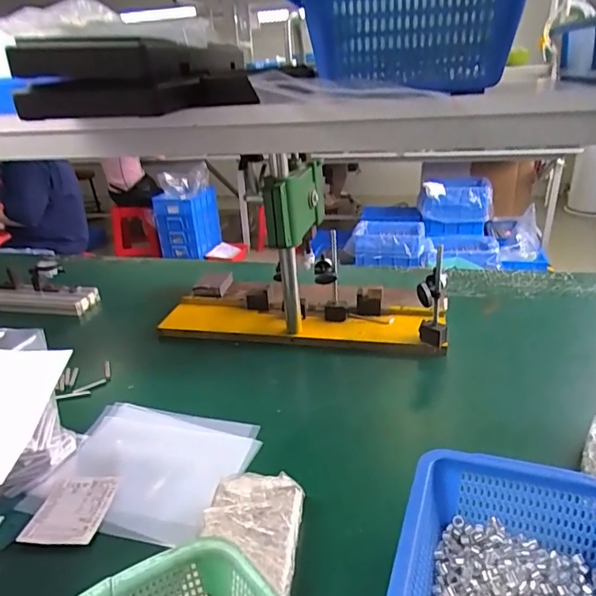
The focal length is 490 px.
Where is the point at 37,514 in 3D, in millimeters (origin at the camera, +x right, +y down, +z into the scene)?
(-338, 281, 639)

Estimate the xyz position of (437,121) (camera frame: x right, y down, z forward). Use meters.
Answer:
(0.141, -0.179, 0.497)

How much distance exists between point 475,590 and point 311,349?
56.7 cm

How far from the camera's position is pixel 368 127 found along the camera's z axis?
20.11 inches

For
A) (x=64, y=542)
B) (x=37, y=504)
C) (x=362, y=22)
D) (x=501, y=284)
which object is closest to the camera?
(x=362, y=22)

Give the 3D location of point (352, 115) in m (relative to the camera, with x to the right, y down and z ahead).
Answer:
(0.056, -0.185, 0.500)

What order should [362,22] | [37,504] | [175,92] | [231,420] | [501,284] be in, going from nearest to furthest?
1. [362,22]
2. [175,92]
3. [37,504]
4. [231,420]
5. [501,284]

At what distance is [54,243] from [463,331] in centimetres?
220.2

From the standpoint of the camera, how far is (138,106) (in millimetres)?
477

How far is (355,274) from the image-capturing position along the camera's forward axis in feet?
4.435

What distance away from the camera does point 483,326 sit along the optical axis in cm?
106.4

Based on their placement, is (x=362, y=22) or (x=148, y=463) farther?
(x=148, y=463)

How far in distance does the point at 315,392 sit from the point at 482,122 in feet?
1.730

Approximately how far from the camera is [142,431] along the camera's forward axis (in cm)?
79.8

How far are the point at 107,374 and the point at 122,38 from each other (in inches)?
26.76

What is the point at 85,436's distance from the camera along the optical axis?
78.6 centimetres

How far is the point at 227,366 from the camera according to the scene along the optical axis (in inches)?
39.91

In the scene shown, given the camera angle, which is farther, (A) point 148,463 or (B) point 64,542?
(A) point 148,463

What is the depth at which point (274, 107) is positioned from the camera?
1.790ft

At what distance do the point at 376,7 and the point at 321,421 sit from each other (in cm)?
56.9

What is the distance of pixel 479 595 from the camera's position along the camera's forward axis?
48.1cm

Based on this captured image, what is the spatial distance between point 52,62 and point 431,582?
24.54 inches

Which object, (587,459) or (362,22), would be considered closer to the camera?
(362,22)
